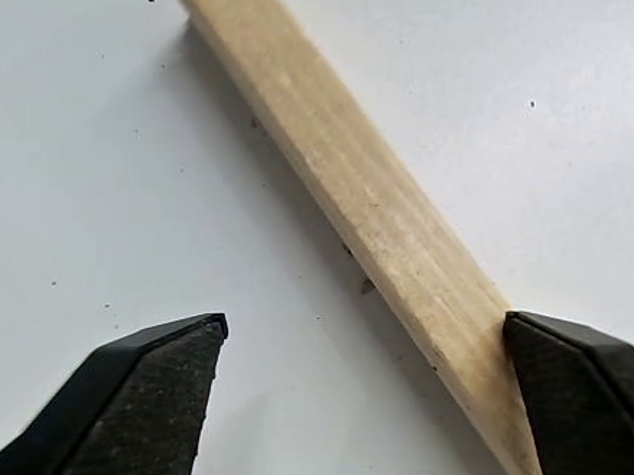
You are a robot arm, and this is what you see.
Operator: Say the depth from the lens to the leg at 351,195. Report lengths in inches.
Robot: Roughly 4 in.
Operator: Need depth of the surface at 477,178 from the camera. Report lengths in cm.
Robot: Roughly 13 cm.
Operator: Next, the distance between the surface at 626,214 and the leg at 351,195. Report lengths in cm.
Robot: Roughly 8 cm.
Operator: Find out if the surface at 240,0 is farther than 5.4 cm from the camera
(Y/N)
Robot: Y.
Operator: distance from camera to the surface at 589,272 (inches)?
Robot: Roughly 4 in.
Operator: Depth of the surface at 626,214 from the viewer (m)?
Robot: Roughly 0.11 m.
